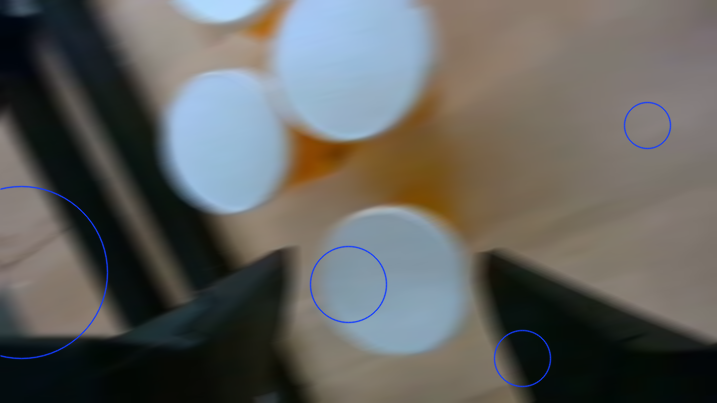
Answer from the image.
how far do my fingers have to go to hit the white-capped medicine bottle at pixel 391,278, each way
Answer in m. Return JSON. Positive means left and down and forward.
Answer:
{"left_m": 0.001, "down_m": 0.001, "forward_m": -0.005}
